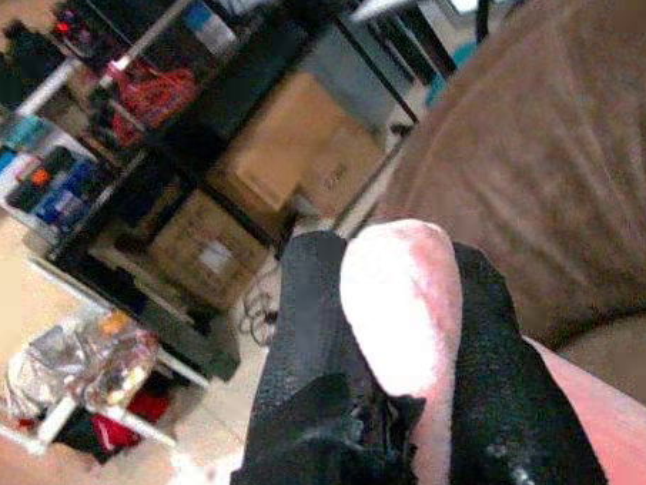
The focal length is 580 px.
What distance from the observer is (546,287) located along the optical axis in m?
0.62

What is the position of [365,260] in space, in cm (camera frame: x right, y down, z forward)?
(0.5, 0.2, 6.6)

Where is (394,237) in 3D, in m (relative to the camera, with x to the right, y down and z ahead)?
(0.008, -0.001, 0.066)

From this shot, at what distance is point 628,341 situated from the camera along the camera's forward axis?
63.1cm

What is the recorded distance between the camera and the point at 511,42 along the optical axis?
573mm

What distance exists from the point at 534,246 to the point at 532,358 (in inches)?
22.58

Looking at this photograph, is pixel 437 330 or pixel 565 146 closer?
pixel 437 330

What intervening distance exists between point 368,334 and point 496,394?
0.58 inches

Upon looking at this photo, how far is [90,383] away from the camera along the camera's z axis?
5.571ft

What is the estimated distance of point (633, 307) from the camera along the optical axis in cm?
61.7

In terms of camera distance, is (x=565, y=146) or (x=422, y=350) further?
(x=565, y=146)

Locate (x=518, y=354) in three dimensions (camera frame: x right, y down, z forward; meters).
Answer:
(0.022, 0.013, 0.066)

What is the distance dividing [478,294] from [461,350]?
0.033ft

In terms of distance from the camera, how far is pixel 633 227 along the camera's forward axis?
1.781ft

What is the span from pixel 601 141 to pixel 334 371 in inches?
21.14

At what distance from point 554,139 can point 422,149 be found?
144mm

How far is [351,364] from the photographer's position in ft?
0.20

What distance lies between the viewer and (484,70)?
59.1 centimetres

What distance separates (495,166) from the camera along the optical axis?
0.59m
